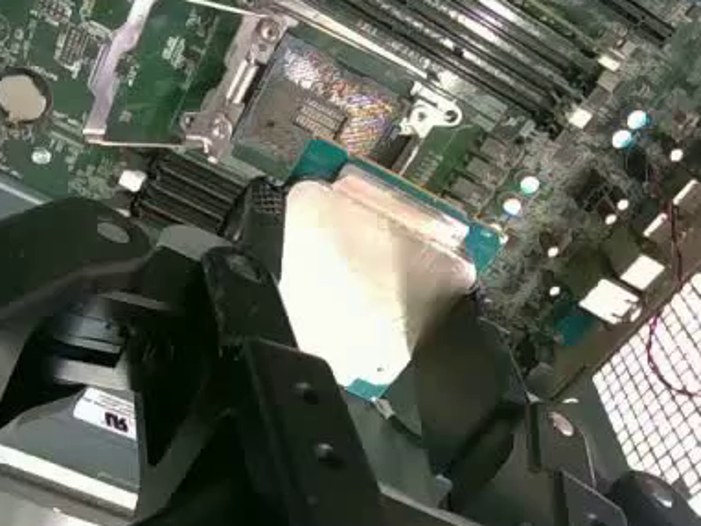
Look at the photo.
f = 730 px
<question>For my depth test, please say which of the cpu cover at column 162, row 68 and the point at column 525, row 366 is the farther object.</question>
<answer>The point at column 525, row 366.</answer>
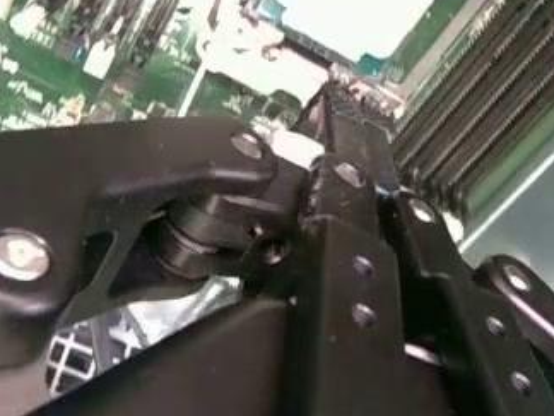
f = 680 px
<question>For my depth test, please say which of the point at column 144, row 84 and the point at column 486, row 387 is the farther object.</question>
<answer>The point at column 144, row 84.</answer>
